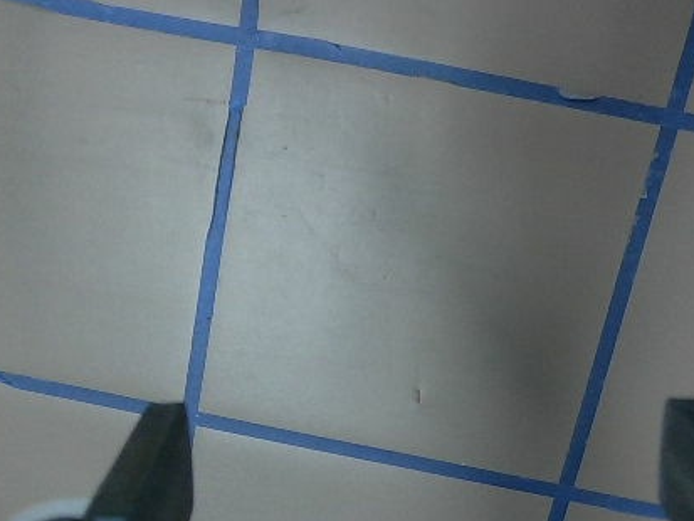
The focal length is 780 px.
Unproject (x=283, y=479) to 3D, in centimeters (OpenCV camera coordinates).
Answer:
(-4.0, 13.9, 50.0)

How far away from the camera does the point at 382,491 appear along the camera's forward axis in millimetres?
498

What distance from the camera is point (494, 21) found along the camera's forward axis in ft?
1.380

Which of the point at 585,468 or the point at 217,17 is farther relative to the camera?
the point at 585,468

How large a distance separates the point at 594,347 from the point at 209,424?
0.789ft

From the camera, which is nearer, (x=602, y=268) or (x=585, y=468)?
(x=602, y=268)

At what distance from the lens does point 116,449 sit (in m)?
0.503

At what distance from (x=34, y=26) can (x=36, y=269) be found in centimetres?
14.3

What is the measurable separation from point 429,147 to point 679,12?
15.2 cm

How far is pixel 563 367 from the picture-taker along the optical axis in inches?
18.42

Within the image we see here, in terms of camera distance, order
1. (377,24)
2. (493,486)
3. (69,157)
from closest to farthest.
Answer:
(377,24)
(69,157)
(493,486)

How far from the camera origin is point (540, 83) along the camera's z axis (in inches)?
16.82

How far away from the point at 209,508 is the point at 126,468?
41.6 cm

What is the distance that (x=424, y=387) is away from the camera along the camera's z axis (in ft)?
1.567

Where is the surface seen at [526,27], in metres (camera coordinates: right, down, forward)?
(0.098, -0.127, 0.420)

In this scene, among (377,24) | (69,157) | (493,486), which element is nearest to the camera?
(377,24)

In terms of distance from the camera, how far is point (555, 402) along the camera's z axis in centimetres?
47.4

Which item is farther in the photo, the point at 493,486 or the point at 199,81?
the point at 493,486

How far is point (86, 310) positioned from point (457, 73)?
10.36 inches

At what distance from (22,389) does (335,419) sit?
19.8 centimetres

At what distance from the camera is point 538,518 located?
495mm

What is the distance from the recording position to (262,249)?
1.517ft

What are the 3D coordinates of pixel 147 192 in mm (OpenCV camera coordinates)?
(-117, -40, 458)
